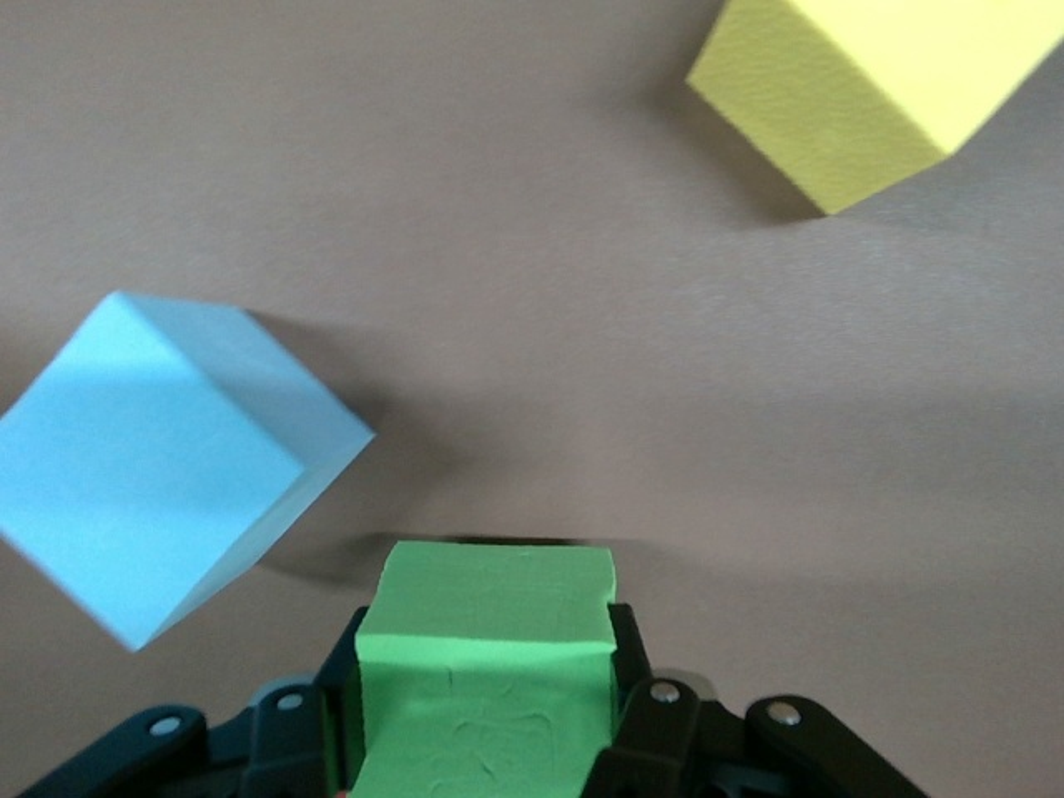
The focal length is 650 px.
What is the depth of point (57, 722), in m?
0.216
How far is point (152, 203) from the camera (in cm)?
20.0
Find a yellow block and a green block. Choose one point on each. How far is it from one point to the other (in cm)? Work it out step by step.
Yellow block: at (855, 92), depth ≈ 14.1 cm
Green block: at (486, 644), depth ≈ 12.9 cm
Offset in the image plane ≈ 14.3 cm
Depth offset = 14.1 − 12.9 = 1.2 cm
Total distance = √(offset in the image plane² + depth offset²) = √(14.3² + 1.2²) = 14.4 cm
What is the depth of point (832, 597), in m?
0.205
